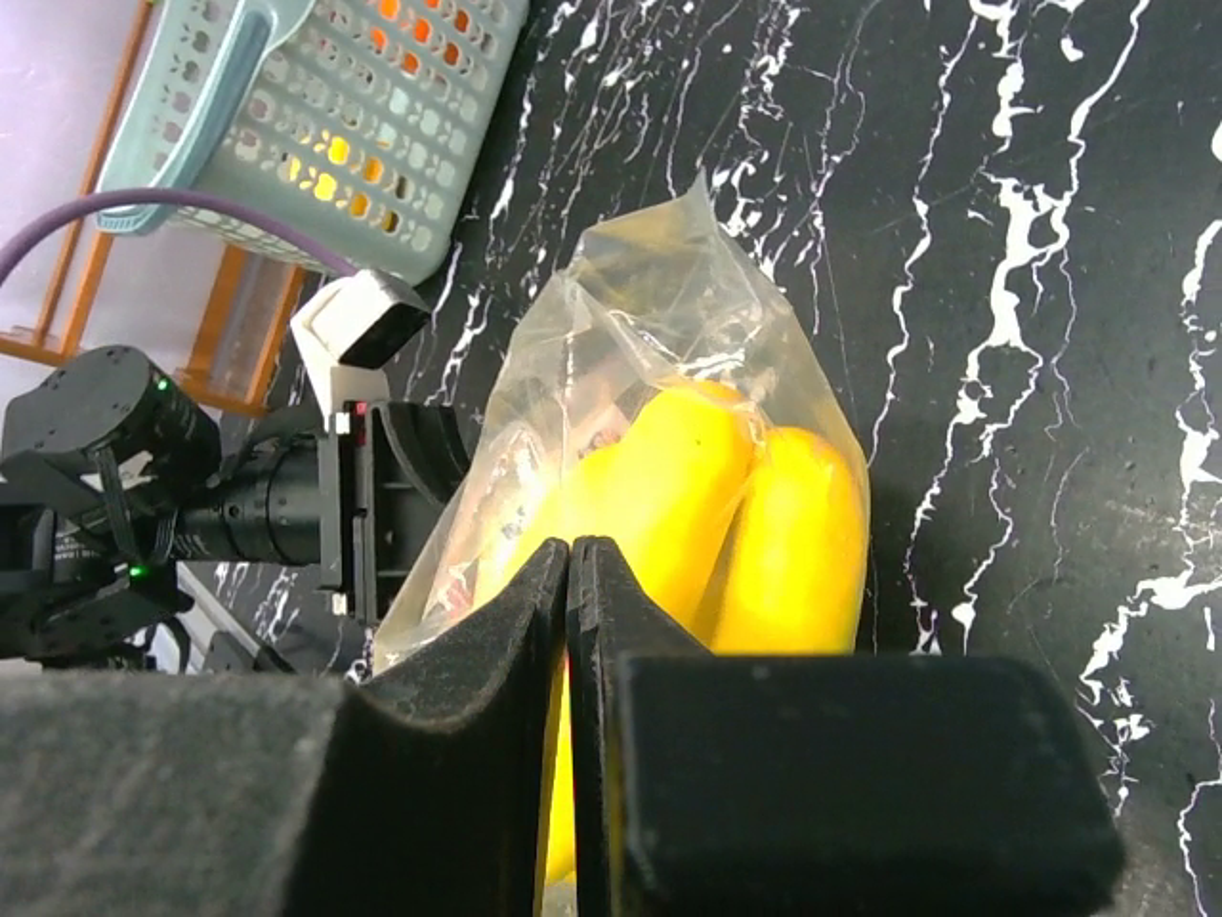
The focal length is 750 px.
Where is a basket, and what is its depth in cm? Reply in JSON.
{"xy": [333, 115], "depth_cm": 41.6}
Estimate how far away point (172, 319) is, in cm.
72.4
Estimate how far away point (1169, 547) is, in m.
0.211
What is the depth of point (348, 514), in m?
0.334
